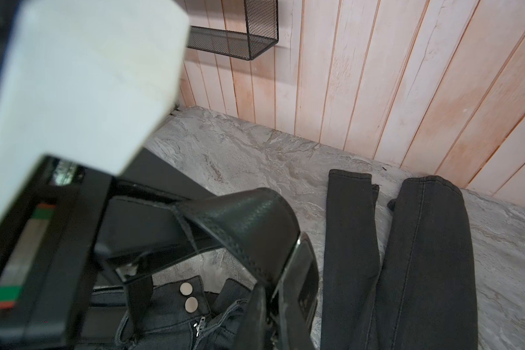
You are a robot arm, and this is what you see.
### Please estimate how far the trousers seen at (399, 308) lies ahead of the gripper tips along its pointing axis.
15.3 cm.

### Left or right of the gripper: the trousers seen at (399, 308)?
Right.

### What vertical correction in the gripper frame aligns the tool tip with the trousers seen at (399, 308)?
Down by 24.2 cm.

